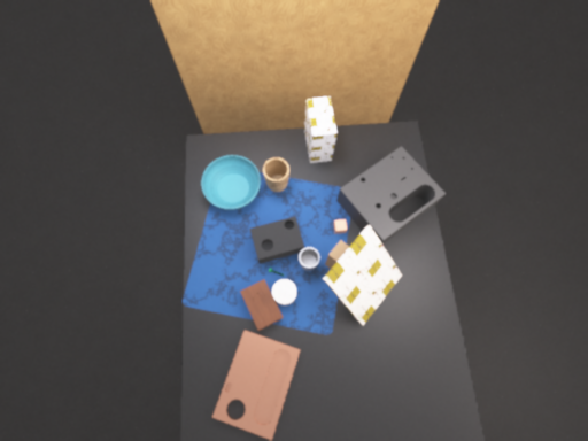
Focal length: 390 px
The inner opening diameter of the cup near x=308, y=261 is 4 cm.
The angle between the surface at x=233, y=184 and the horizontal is 0°.
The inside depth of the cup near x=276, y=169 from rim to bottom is 8 cm.
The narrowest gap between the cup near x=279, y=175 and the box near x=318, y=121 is 7 cm.
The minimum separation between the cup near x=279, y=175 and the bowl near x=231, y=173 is 1 cm.
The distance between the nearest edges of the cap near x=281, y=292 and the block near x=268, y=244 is 6 cm.
